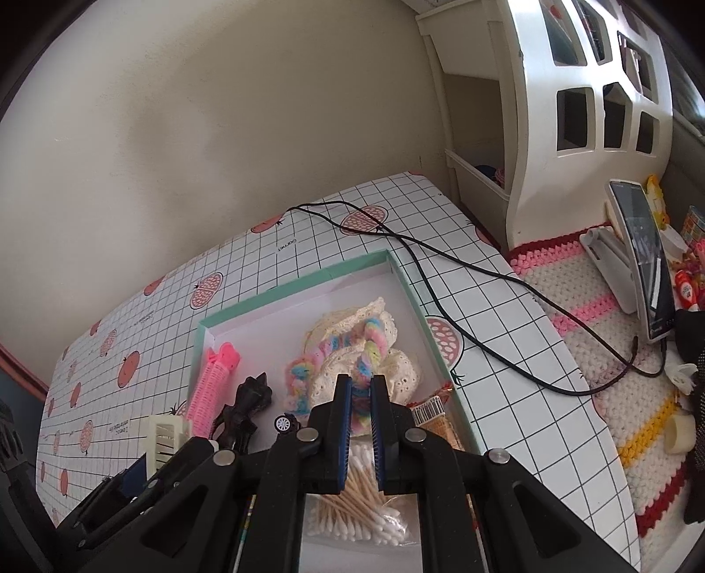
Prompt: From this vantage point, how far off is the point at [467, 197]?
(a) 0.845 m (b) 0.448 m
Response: (b)

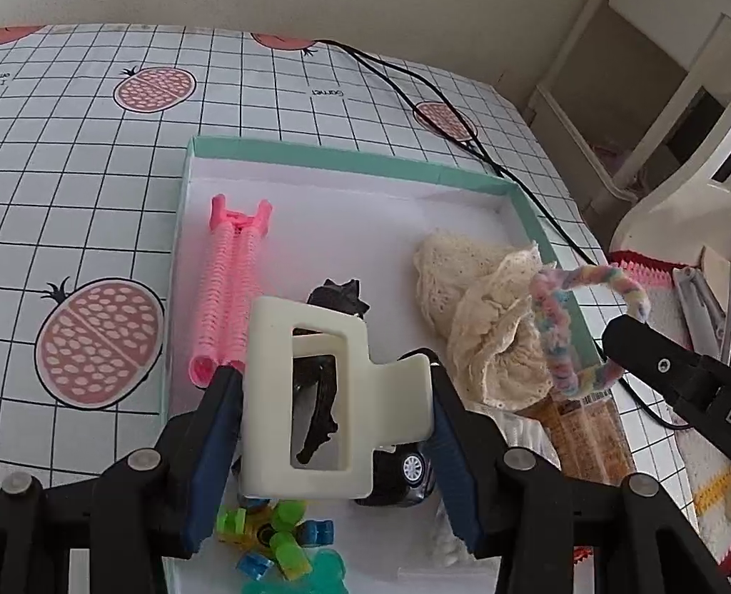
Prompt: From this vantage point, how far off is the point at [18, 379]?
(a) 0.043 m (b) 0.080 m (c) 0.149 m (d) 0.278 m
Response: (c)

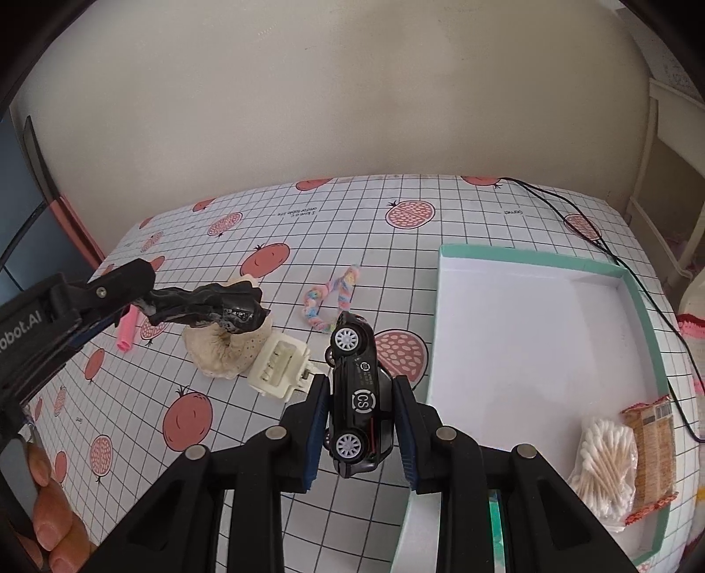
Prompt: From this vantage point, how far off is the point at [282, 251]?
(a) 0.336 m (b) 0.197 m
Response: (a)

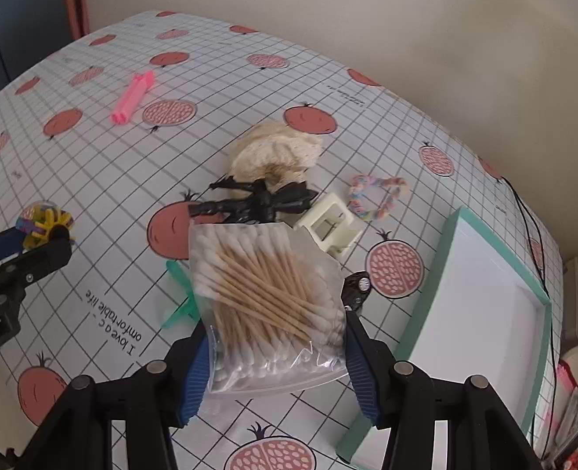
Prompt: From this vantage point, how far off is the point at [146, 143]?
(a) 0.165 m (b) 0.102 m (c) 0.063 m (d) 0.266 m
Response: (d)

